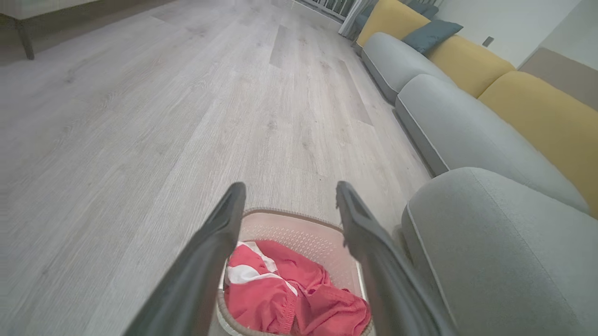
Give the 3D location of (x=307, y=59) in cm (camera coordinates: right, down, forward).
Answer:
(9.7, -87.4, 195.8)

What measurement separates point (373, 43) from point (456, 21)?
4.284 feet

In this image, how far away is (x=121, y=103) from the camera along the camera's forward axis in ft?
2.506

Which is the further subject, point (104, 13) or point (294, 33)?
point (294, 33)

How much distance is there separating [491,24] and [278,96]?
2657 millimetres

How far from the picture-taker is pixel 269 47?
5.876ft

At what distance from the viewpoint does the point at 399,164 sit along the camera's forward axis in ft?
4.106

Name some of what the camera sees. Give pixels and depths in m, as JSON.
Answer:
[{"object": "clothing", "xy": [280, 294], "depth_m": 0.410}]

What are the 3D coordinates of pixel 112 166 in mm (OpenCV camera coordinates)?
(-492, 16, 597)

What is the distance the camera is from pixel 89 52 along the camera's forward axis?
0.885 metres

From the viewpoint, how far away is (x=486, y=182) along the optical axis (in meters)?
0.597

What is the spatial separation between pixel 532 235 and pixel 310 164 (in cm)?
67.4

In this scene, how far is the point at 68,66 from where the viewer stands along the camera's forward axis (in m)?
0.788

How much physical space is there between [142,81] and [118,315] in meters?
0.828

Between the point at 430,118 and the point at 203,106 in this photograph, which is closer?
the point at 203,106

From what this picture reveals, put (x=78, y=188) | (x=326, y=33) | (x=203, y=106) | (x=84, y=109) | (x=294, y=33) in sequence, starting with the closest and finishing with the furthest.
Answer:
(x=78, y=188) < (x=84, y=109) < (x=203, y=106) < (x=294, y=33) < (x=326, y=33)

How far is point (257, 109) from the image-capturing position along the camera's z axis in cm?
107.2

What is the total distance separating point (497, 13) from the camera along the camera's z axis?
7.424ft
